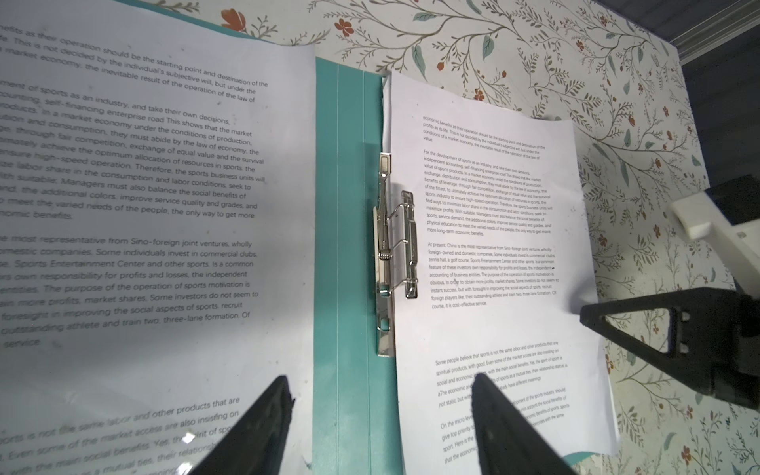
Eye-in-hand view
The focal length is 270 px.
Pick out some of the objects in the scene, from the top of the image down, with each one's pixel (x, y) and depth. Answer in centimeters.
white printed paper: [157, 170], 14.9 cm
white printed paper: [505, 271], 23.8 cm
teal file folder: [356, 430], 16.9 cm

